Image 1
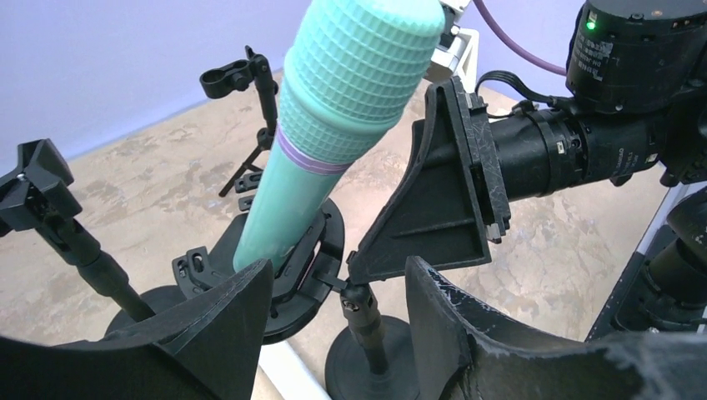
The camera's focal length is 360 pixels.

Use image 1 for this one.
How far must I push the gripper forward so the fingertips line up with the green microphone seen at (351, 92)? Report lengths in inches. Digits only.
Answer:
0.4
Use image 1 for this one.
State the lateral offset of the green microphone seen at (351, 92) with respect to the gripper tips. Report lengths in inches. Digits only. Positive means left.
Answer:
-0.2
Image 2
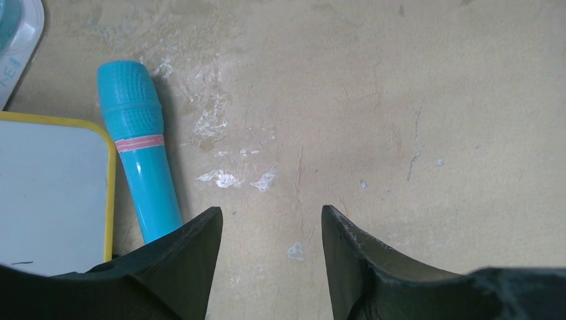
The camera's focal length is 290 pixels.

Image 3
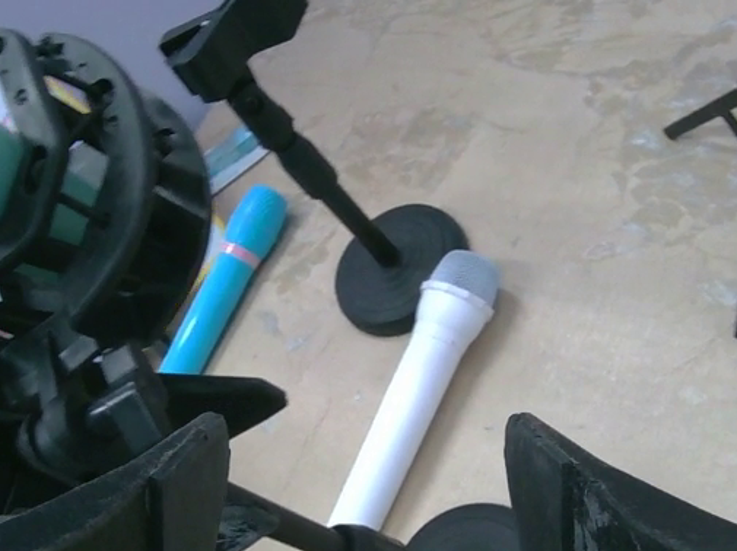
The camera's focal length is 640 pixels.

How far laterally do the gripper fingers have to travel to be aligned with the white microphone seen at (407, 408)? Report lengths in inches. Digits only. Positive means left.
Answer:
-0.9
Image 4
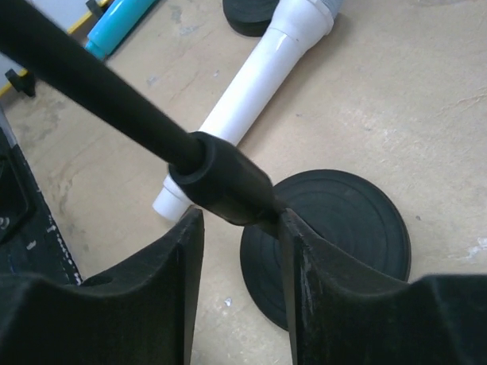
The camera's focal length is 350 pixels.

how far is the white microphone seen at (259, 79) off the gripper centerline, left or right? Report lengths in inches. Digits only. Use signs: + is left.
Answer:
-0.5
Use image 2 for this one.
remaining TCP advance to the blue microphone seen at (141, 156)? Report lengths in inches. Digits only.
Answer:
2.9
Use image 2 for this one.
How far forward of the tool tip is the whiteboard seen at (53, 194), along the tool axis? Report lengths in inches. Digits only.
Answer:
1.6
